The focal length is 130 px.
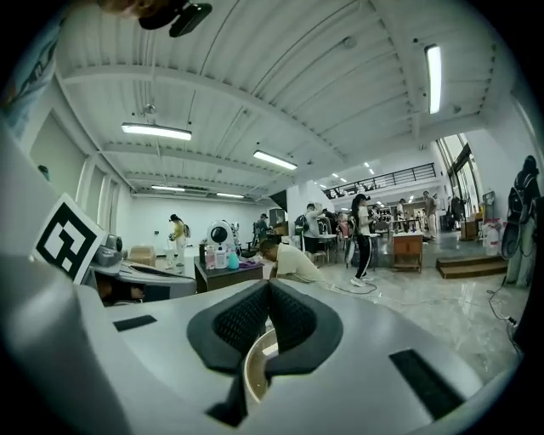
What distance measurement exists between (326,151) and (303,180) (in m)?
1.590

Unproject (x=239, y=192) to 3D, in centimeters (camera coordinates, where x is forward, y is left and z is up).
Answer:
(475.9, 121.2, 85.6)

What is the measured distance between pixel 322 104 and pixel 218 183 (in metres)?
3.962

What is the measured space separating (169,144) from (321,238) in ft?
13.401

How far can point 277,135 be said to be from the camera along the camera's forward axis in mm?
2248

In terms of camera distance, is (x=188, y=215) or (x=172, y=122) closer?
(x=172, y=122)

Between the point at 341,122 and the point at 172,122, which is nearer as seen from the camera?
the point at 172,122

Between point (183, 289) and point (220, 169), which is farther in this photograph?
point (220, 169)

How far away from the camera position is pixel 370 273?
6.585ft

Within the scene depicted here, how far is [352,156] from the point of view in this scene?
286.3 centimetres

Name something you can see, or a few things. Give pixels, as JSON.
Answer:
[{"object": "hall", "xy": [285, 260]}]

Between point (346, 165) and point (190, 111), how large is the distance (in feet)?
11.888

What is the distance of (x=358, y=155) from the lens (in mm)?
2756

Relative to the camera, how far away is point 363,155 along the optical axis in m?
2.688

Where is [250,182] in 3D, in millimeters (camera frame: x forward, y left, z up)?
(4600, 766, 1201)

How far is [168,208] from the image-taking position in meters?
4.075

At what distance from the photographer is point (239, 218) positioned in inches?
204.81

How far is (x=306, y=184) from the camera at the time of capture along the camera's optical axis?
13.428 feet
